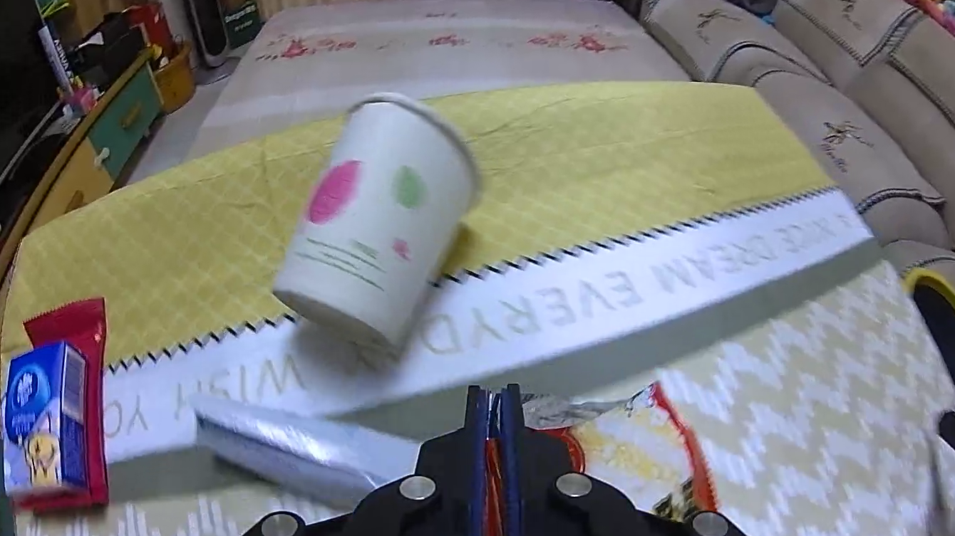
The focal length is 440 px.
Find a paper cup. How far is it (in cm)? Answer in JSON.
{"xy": [396, 188], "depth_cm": 15.5}
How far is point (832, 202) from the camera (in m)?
0.259
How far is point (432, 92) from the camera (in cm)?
122.6
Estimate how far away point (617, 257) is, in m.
0.219
